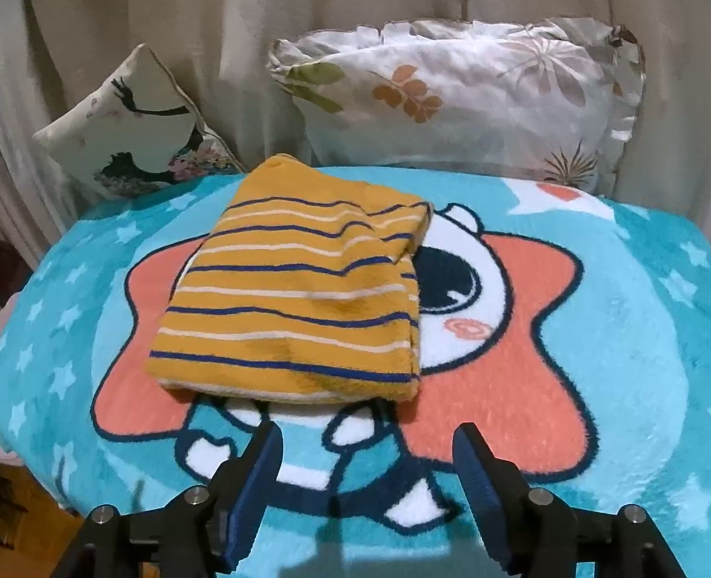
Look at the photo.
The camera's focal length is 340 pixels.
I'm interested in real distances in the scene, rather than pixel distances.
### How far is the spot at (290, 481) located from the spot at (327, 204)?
~0.232 meters

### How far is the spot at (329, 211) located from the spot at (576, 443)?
~0.271 meters

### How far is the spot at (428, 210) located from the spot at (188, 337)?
~0.267 meters

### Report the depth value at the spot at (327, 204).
~0.309 meters

